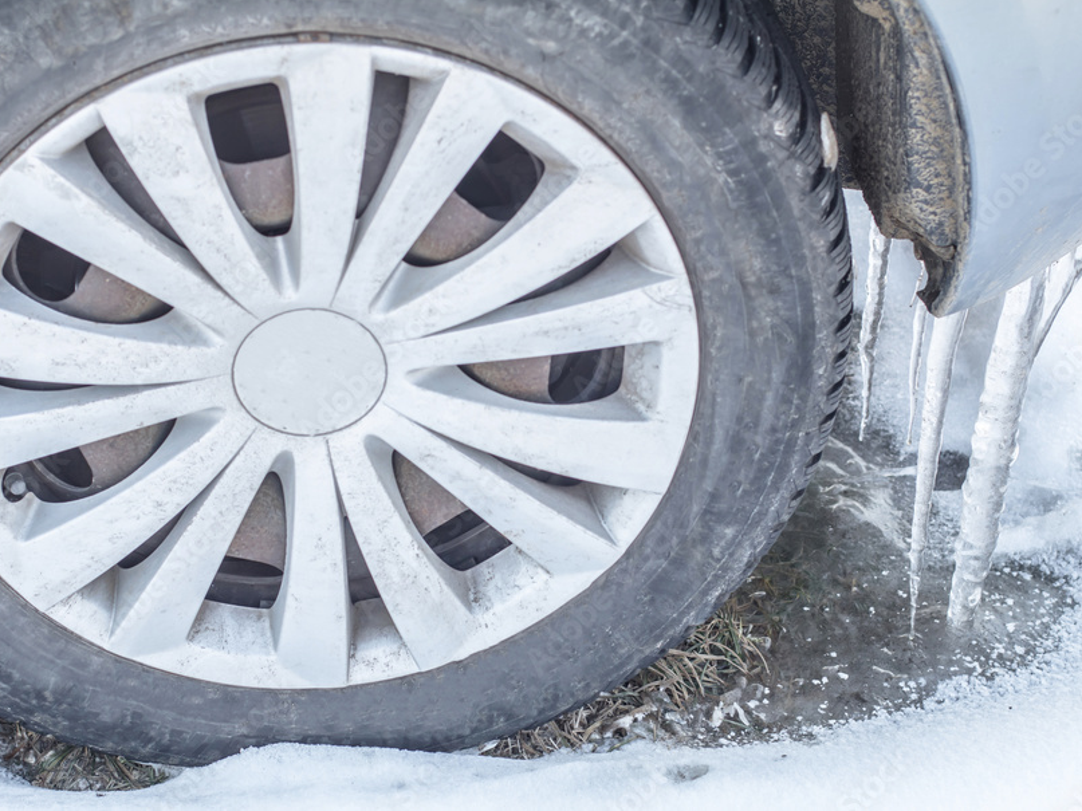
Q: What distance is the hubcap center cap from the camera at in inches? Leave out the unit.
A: 30.1
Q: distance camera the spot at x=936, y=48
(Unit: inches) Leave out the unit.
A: 26.9
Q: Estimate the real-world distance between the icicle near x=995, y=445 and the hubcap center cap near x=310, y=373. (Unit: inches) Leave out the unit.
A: 16.0
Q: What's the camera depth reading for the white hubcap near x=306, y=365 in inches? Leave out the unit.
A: 30.1
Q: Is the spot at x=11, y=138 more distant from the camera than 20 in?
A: yes
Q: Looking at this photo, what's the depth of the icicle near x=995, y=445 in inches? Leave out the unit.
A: 35.2
